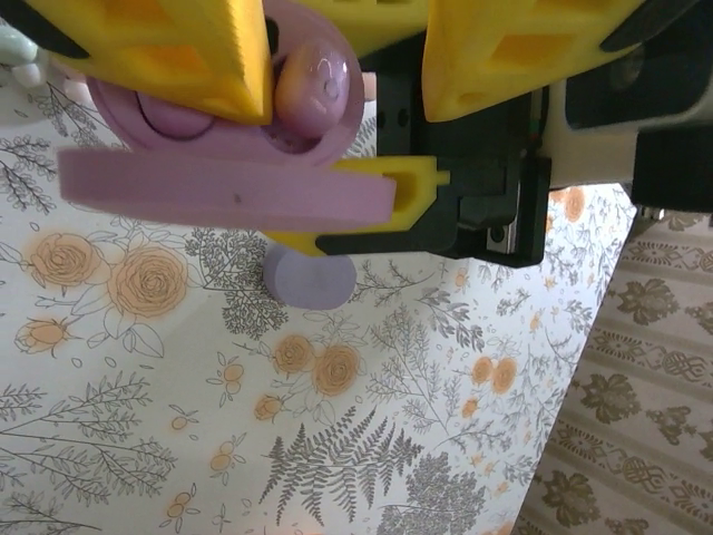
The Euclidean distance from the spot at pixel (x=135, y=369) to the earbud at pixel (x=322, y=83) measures 21.2 cm.
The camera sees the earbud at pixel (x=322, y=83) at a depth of 9.2 cm.
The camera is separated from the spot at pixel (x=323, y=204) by 7.3 cm.
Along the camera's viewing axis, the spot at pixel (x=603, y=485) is 54.4 cm out.
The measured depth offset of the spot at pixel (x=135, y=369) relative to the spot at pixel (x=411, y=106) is 10.2 cm.
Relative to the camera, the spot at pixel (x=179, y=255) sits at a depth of 24.5 cm.
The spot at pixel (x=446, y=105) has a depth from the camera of 8.1 cm.
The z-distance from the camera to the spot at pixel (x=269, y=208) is 7.0 cm.
